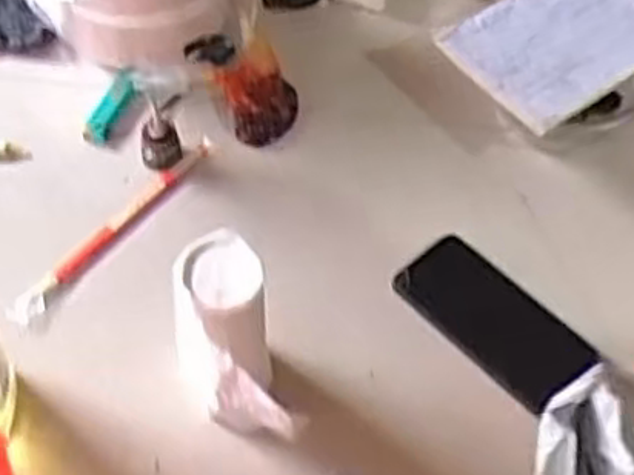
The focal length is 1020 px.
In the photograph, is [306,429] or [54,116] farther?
[54,116]

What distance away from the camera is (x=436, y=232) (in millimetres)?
822

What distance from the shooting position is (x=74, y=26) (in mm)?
848

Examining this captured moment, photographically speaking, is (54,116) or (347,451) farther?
(54,116)

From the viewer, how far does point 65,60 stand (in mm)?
901

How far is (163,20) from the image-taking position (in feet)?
2.744

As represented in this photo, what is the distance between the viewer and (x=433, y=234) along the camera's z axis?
0.822 metres

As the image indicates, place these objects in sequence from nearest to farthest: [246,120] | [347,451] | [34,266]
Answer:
[347,451] < [34,266] < [246,120]

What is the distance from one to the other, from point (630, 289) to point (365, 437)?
0.787 feet

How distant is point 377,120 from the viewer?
2.916ft

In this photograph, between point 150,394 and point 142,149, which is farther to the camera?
point 142,149

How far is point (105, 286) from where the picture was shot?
2.522 feet

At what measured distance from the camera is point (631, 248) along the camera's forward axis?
2.623 ft

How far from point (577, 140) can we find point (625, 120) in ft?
0.144

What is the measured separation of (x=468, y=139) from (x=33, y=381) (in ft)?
1.323

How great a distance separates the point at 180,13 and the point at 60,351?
11.38 inches

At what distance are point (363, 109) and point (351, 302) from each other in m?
0.197

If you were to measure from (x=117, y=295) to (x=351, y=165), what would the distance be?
22.5cm

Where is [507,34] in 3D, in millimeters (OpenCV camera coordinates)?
(163, -174, 863)

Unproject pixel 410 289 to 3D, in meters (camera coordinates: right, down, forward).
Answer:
(0.072, 0.040, 0.786)

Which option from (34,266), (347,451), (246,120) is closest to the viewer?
(347,451)

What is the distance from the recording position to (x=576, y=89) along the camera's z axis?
83.6 centimetres

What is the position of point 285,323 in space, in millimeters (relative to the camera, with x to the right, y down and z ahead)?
(-23, 63, 759)
